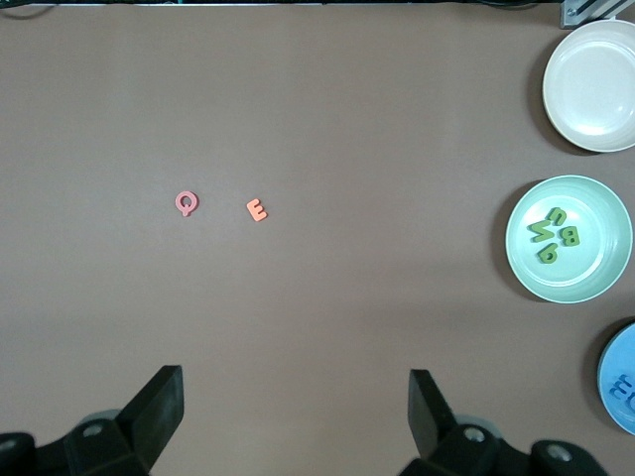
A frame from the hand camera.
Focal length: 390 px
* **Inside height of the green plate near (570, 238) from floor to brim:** 1.6 centimeters
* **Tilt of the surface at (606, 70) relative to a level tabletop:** 2 deg
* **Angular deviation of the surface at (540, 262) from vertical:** 83 deg
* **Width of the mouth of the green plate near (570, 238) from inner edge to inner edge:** 18.3 centimeters
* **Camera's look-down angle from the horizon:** 89 deg
